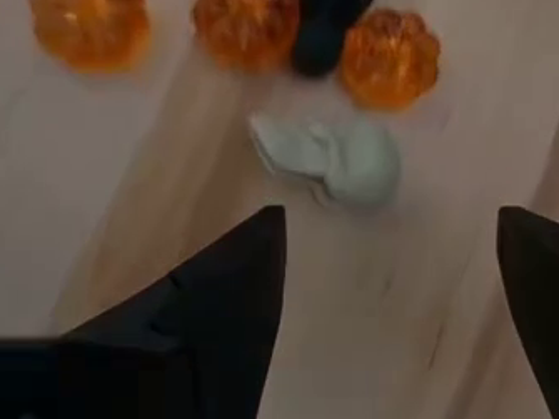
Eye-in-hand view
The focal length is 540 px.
Question: If I want the fingers aimed exactly at the small orange pumpkin seen at column 391, row 54, how do I shift them without going forward?
Answer: Left 0.2 centimeters / up 3.1 centimeters

Question: Horizontal and vertical move so the jaws point at the cream-white ghost-like trinket seen at column 342, row 156?
Answer: Left 1.3 centimeters / up 0.7 centimeters

Question: Depth estimate for the small orange pumpkin seen at column 391, row 54, please.
Answer: Roughly 12.6 centimeters

Question: Along the line the hand is pointing, how far ahead of the fingertips does the cream-white ghost-like trinket seen at column 342, row 156 lie?
Answer: Roughly 2.5 centimeters

